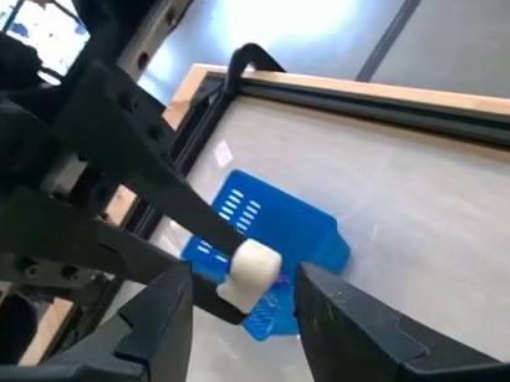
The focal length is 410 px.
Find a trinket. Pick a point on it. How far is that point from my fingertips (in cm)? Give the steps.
Where the fingertips would meet: at (254, 284), depth ≈ 10.9 cm
Trinket: at (254, 270), depth ≈ 11.1 cm
Ahead = object depth - fingertip depth = 11.1 - 10.9 = 0.2 cm
Right of the fingertips ≈ 0.0 cm
Down from the fingertips ≈ -0.3 cm
Straight-line distance = √(ahead² + right² + down²) = √(0.2² + 0.0² + (-0.3)²) = 0.4 cm
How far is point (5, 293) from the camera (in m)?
0.143
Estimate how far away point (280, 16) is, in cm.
216.8
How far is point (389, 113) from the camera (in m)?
0.368
